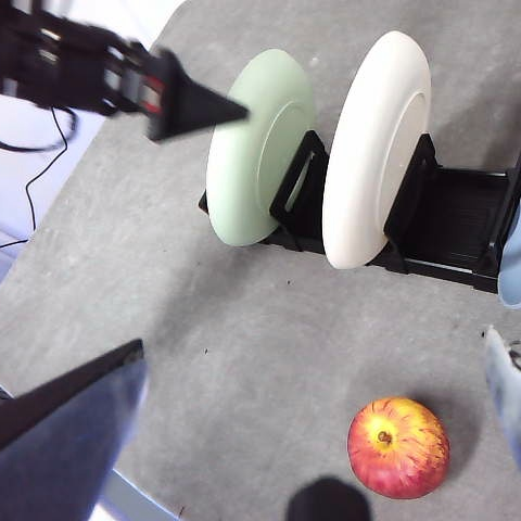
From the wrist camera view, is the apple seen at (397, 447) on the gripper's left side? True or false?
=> false
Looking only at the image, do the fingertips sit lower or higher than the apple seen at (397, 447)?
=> higher
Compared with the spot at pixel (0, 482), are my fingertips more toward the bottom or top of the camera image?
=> top
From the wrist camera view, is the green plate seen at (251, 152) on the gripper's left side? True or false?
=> true
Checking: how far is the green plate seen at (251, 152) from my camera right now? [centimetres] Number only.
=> 42.9
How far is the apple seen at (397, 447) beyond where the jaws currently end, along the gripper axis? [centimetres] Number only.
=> 16.1
